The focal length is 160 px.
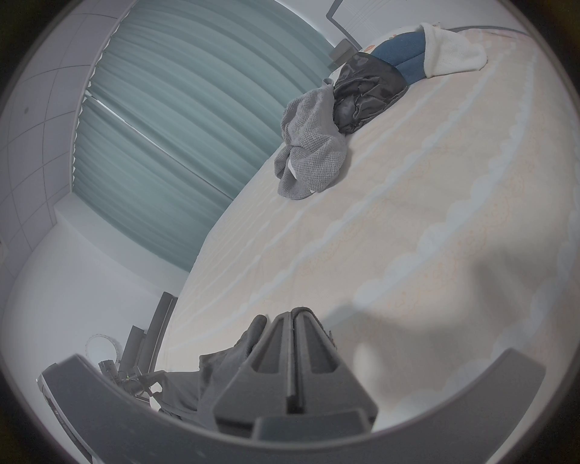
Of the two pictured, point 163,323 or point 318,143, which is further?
point 163,323

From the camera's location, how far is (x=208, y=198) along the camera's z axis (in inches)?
60.01

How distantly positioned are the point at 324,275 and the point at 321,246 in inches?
1.38

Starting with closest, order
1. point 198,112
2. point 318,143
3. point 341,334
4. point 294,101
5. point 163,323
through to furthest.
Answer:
point 341,334
point 318,143
point 294,101
point 198,112
point 163,323

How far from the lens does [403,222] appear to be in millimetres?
106

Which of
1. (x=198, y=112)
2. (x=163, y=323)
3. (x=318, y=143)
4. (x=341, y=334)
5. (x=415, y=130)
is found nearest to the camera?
(x=341, y=334)

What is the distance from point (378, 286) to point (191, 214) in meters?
1.958

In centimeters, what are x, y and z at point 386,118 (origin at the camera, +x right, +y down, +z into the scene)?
(16.2, -18.9, 20.0)

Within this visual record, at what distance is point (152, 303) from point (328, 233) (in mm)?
2614

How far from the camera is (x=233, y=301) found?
0.248 metres

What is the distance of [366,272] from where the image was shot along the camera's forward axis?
110 millimetres

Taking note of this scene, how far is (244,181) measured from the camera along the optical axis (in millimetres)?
1444

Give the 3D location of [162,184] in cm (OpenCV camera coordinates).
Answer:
(-134.5, -50.4, 134.4)

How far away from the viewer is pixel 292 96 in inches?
40.19

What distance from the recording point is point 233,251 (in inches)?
15.85

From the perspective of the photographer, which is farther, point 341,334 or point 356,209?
point 356,209

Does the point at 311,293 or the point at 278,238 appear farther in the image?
the point at 278,238

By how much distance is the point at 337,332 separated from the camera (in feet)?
0.325

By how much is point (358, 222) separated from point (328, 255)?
4.3 centimetres

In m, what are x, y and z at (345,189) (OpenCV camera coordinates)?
(0.070, -0.053, 0.187)

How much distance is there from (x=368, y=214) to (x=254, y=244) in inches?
9.12

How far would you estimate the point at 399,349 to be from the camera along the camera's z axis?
0.212ft

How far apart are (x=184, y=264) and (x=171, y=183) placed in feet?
4.464
